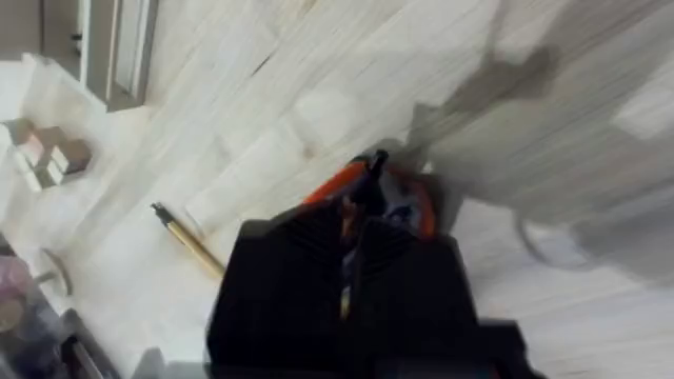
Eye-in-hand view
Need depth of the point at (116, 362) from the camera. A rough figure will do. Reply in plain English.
The point at (116, 362) lies at roughly 0.76 m from the camera.
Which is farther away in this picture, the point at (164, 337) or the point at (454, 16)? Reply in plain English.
Of the point at (164, 337) and the point at (454, 16), the more remote from the camera is the point at (164, 337).
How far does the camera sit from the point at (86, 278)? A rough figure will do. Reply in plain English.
The depth at the point at (86, 278) is 0.67 m.
